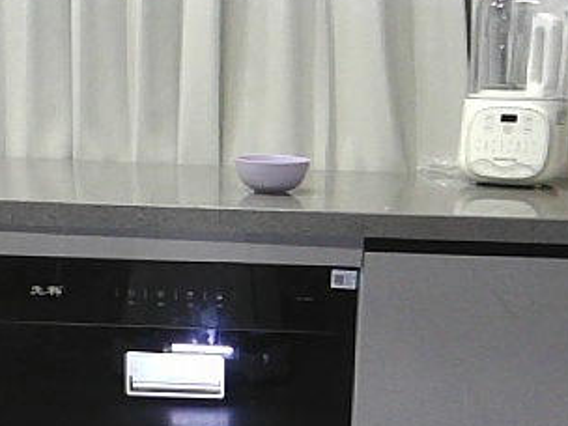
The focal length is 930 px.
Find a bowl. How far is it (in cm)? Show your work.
Location: (264, 172)
Endpoints: (238, 173), (305, 173)
Apparent span = 305 − 238 = 67 px
Actual span ≈ 11.3 cm
Depth = focal length × actual span / apparent span = 930 × 11.3 / 67 = 156.9 cm
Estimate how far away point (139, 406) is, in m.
1.540
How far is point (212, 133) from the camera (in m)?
2.017
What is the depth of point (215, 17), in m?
1.936
